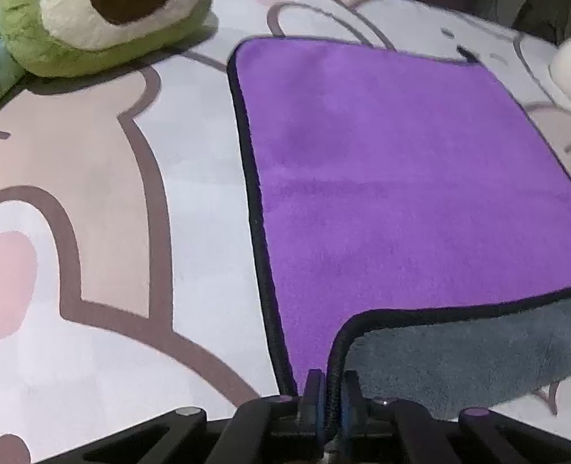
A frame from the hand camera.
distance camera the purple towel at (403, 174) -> 26.1 cm
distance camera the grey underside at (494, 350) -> 18.8 cm
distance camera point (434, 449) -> 7.1 cm
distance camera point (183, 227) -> 21.2 cm
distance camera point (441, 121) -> 31.2 cm
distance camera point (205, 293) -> 19.2 cm
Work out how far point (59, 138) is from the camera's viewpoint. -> 23.7 cm
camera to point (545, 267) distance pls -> 23.9 cm
